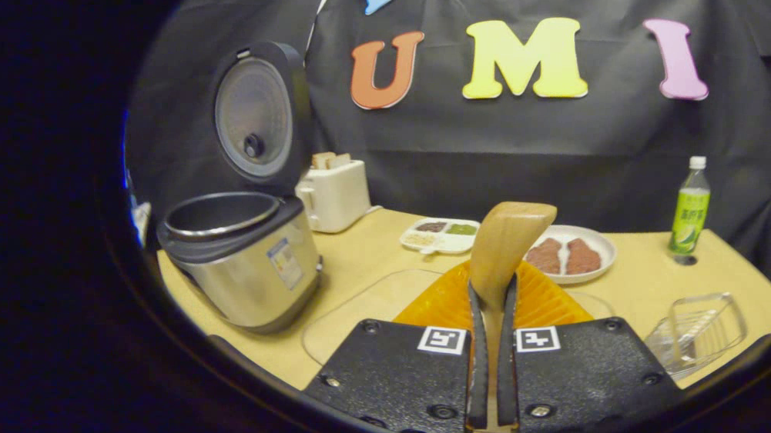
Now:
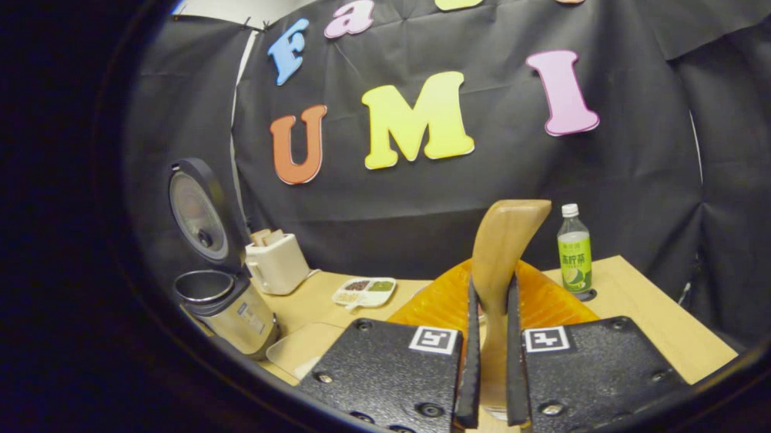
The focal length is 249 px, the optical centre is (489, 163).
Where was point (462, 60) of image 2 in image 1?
[577, 10]
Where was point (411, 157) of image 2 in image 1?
[518, 91]
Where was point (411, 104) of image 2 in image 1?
[523, 41]
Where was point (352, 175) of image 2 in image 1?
[443, 104]
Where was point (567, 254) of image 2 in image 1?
[688, 208]
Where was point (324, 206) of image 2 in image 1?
[403, 136]
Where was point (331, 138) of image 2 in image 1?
[425, 64]
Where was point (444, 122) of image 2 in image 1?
[557, 62]
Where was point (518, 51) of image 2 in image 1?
[632, 14]
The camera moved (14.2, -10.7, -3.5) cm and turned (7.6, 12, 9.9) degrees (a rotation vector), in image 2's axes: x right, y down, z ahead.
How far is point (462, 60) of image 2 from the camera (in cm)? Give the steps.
Match in image 1: (577, 10)
Lens distortion: too large to triangulate
Estimated depth ≈ 72.5 cm
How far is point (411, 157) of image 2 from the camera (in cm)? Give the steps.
Match in image 1: (518, 91)
Lens distortion: too large to triangulate
Estimated depth ≈ 70.9 cm
